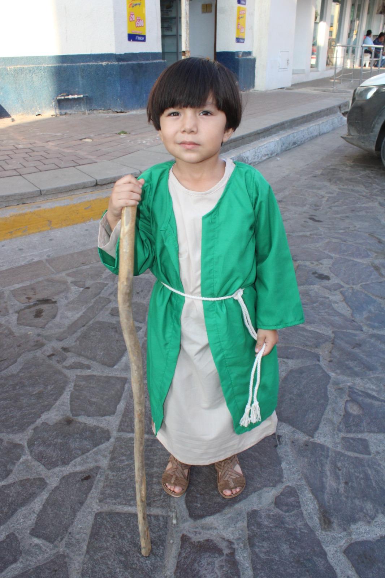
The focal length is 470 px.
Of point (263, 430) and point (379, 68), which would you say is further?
point (379, 68)

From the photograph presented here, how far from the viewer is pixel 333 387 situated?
2.44 meters

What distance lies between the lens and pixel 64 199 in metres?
4.56

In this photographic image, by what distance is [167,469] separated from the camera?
6.35 ft

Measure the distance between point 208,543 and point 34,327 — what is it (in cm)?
172

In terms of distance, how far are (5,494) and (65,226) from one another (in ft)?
9.49

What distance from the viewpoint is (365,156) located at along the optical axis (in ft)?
24.3

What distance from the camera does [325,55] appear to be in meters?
17.2

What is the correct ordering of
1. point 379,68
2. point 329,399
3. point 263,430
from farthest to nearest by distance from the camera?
point 379,68 → point 329,399 → point 263,430

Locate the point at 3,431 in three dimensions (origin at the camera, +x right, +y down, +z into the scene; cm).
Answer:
(-85, 64, 212)

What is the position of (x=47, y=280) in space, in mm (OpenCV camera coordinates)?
(-1055, -64, 3434)

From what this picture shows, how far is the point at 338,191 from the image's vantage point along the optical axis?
5645 mm

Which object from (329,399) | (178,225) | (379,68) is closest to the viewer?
(178,225)

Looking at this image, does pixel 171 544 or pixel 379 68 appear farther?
pixel 379 68

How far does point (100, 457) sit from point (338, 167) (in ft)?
19.4

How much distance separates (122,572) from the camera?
1584 millimetres

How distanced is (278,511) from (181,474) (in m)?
0.40

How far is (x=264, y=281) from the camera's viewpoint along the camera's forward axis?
63.0 inches

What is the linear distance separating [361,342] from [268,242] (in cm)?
151

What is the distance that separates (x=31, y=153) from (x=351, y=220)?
374 centimetres

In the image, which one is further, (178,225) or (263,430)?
(263,430)

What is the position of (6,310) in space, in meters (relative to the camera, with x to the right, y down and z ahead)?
(-1.20, 0.14, 3.04)

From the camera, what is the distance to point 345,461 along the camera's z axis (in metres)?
2.01
